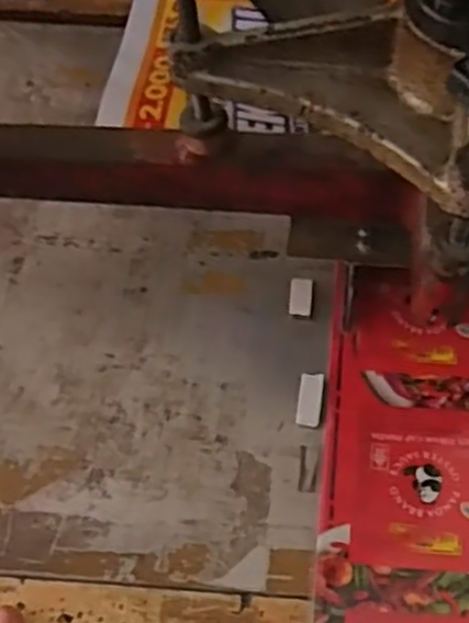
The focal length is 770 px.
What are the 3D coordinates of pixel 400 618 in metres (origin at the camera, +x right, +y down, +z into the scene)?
(0.076, 0.141, 0.335)

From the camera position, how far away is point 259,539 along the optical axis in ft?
1.194

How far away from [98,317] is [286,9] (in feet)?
0.624

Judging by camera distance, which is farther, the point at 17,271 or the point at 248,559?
the point at 17,271

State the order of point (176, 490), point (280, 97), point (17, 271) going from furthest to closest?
point (17, 271), point (176, 490), point (280, 97)

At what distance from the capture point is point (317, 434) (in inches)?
15.48

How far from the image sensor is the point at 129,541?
0.371m

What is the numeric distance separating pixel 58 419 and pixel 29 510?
5.1 centimetres

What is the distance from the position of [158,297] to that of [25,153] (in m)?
0.103

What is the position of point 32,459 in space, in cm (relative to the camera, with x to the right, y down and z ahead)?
(-10.2, 7.6, 39.9)

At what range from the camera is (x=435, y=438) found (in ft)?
1.266

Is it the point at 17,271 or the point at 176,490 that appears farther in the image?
the point at 17,271

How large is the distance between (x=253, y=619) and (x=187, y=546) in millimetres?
47

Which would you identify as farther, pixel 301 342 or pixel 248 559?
pixel 301 342

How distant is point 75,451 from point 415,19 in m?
0.257

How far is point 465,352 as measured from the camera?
41.5cm

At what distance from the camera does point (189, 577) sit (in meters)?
0.359

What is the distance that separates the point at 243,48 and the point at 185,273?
155 millimetres

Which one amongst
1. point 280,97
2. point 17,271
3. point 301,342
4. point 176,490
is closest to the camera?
point 280,97

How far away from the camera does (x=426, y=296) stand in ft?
1.170

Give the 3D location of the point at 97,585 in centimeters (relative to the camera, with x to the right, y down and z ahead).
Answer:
(-6.5, 13.1, 36.3)

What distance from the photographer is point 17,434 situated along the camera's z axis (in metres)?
0.410

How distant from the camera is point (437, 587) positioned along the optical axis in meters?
0.341
